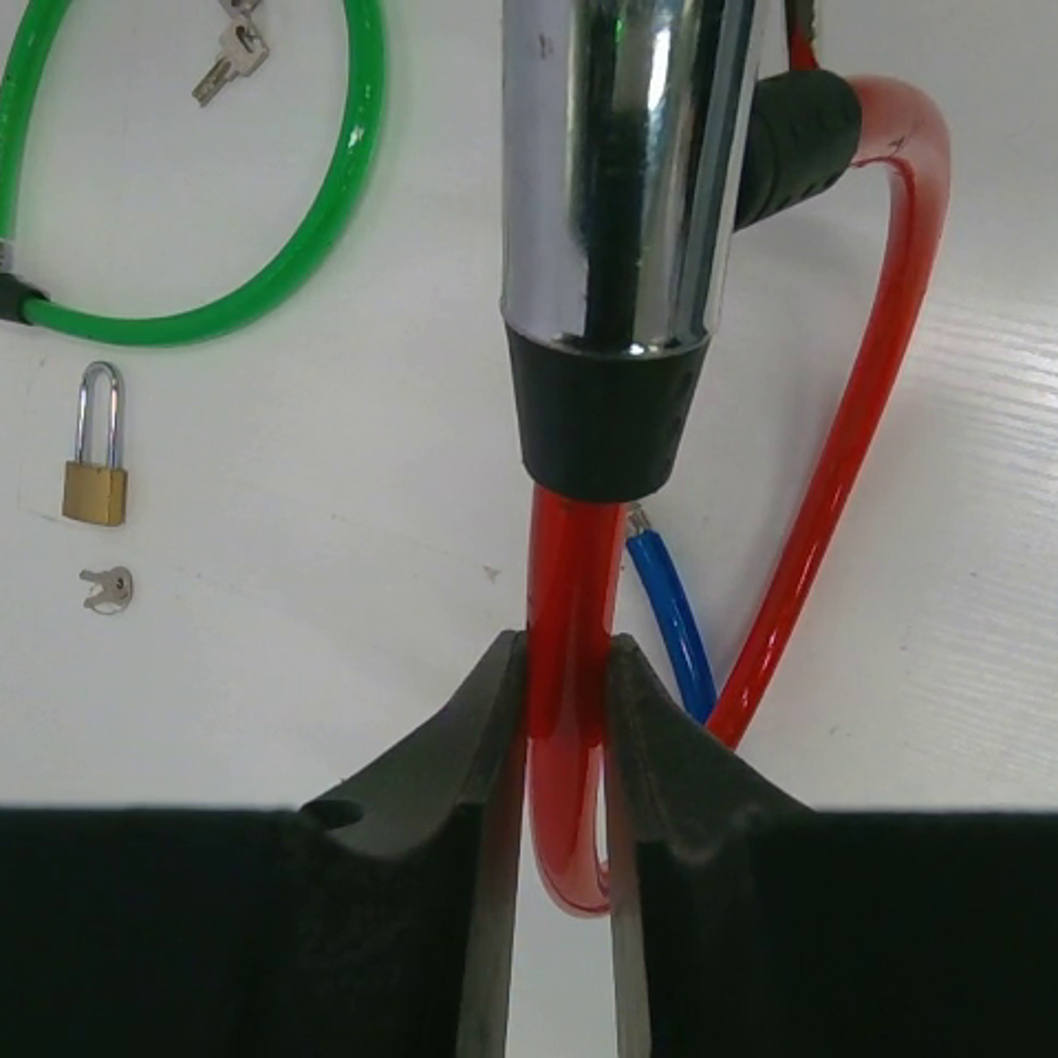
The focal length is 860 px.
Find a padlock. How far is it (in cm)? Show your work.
Position in the image: (98, 486)
Edge pixels: (92, 522), (106, 364)
Apparent span = sqrt((106 - 92)^2 + (522 - 364)^2) = 159 px
True span: about 7.2 cm
Depth = focal length * true span / apparent span = 860 * 7.2 / 159 = 38.9 cm
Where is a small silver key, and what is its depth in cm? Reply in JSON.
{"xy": [243, 49], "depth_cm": 33.4}
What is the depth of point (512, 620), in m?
0.323
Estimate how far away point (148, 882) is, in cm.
3.3
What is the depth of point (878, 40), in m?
0.253
